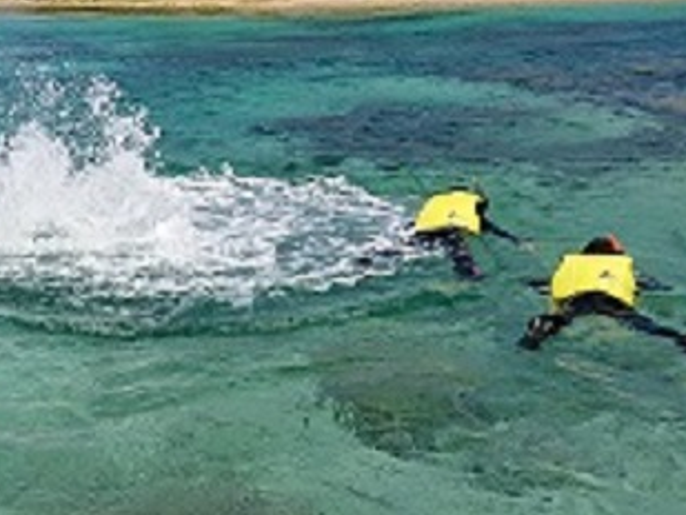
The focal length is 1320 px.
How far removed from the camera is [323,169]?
1962cm

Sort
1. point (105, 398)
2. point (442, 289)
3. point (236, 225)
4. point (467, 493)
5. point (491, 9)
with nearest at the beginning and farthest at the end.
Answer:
1. point (467, 493)
2. point (105, 398)
3. point (442, 289)
4. point (236, 225)
5. point (491, 9)

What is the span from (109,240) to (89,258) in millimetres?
746

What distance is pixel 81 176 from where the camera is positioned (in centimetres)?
1641

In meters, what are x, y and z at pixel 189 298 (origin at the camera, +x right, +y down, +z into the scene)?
(-1.48, 0.40, 12.68)

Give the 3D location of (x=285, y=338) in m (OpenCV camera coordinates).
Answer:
(-0.51, 0.70, 11.53)

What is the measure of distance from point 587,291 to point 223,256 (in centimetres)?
426

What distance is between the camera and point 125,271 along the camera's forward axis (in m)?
13.6

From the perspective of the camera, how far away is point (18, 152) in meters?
16.7

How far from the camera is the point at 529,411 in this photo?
998 cm

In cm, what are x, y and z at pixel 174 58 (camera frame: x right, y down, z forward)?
(-486, -571, 3746)

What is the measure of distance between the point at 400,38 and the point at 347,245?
2856 cm

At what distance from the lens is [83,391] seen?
10.2 m

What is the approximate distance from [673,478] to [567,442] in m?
0.81

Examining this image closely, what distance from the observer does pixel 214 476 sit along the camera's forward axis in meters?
8.79

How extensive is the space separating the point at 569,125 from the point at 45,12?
3996 centimetres

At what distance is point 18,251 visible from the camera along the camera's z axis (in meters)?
14.3

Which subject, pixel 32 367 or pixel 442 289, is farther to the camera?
pixel 442 289

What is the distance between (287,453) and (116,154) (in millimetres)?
9294

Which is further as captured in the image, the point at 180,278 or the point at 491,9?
the point at 491,9

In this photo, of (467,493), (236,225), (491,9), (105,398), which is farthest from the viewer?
(491,9)

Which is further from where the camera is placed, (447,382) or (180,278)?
(180,278)

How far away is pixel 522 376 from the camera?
10.7 m
